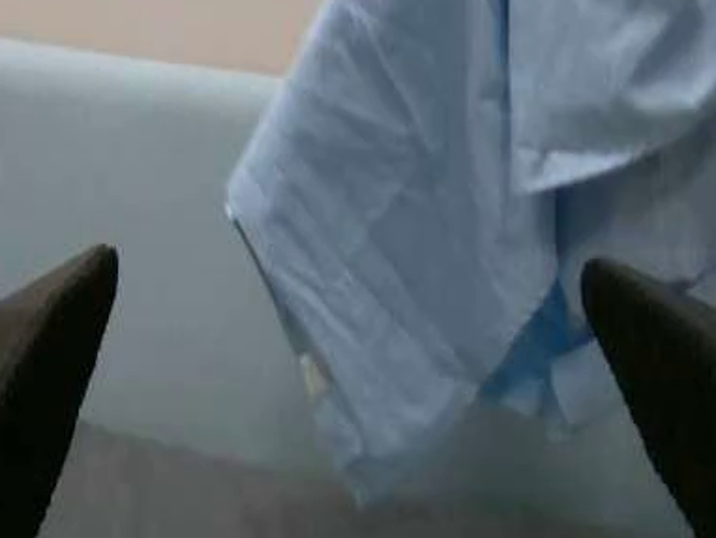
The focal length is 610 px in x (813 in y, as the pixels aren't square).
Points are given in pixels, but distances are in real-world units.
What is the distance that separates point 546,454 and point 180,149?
0.54m

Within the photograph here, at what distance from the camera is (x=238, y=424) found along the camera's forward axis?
785mm

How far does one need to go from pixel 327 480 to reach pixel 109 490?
0.25 metres

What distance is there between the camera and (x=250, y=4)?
85.2 centimetres

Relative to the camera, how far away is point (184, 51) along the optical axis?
863 mm

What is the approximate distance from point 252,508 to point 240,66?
47.5cm

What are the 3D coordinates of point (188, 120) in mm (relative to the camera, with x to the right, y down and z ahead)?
(-217, -140, 755)

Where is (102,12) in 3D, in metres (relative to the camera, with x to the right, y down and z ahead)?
(-0.375, -0.281, 0.855)

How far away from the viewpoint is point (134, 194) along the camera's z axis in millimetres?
763

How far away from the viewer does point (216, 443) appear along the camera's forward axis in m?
0.79

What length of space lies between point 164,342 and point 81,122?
0.784 feet

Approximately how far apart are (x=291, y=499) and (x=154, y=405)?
240 millimetres

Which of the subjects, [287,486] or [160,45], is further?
[160,45]

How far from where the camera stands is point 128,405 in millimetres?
786

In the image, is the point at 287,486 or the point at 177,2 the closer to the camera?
the point at 287,486

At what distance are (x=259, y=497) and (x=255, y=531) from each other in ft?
0.19

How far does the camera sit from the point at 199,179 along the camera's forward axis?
0.76 meters

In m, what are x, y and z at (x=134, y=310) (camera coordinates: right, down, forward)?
(-0.297, 0.041, 0.775)

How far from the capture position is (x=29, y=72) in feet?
2.49

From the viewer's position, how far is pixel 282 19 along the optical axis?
85.5 centimetres
